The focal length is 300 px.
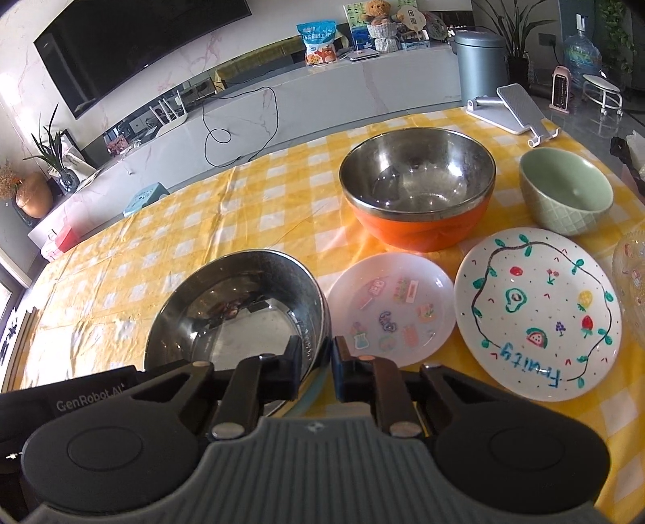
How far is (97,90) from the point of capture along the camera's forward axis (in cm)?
112.8

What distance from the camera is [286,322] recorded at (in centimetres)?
18.2

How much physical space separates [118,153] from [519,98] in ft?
6.630

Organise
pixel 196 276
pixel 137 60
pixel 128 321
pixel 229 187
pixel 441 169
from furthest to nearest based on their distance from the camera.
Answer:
pixel 137 60 → pixel 229 187 → pixel 128 321 → pixel 441 169 → pixel 196 276

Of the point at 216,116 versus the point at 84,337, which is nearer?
the point at 84,337

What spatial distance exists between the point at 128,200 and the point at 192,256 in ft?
5.236

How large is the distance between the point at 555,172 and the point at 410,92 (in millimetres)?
1321

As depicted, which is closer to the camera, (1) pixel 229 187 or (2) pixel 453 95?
(1) pixel 229 187

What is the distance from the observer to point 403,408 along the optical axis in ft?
0.212

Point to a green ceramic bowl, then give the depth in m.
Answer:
(564, 189), 0.216 m

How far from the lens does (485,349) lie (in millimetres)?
167

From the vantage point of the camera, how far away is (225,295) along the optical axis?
0.644 feet

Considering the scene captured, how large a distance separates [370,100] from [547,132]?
3.865 feet

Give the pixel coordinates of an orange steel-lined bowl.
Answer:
[419, 185]

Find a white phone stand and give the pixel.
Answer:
(516, 109)

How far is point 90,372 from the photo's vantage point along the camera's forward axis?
278mm

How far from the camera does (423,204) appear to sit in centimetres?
24.2

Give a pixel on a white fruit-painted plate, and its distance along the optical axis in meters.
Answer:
[539,310], 0.174 meters

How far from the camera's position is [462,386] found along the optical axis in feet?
0.243

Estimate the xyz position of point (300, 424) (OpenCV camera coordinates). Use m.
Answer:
(-0.004, 0.032, 0.058)

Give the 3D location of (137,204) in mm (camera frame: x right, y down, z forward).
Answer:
(-829, -308, 1194)
